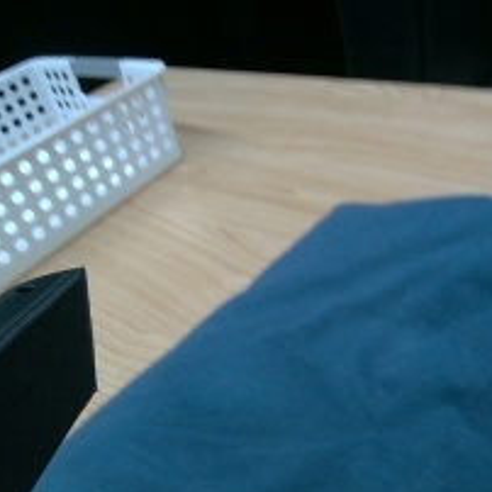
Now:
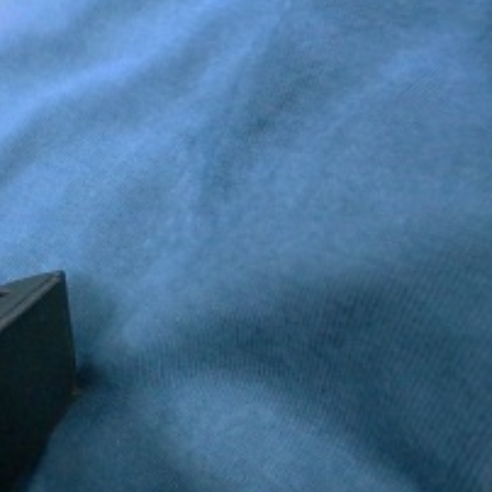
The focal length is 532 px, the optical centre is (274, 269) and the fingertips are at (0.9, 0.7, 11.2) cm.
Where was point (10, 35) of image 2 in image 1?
[316, 274]
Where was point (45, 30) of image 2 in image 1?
[333, 274]
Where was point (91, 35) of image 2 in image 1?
[356, 277]
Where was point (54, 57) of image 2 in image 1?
[337, 284]
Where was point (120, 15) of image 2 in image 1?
[369, 270]
